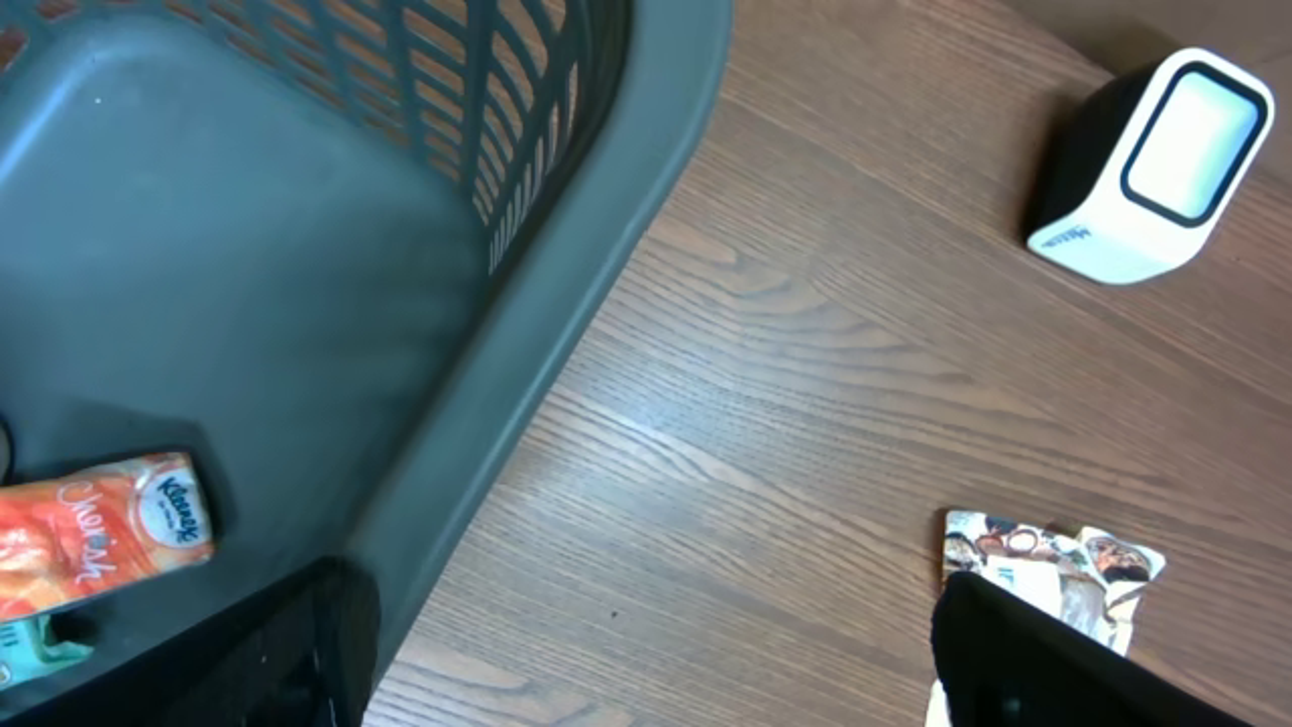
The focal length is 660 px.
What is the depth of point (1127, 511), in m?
0.47
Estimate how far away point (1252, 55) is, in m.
0.43
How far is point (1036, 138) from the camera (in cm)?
46.4
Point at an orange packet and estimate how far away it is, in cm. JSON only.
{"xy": [105, 526], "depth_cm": 27.5}
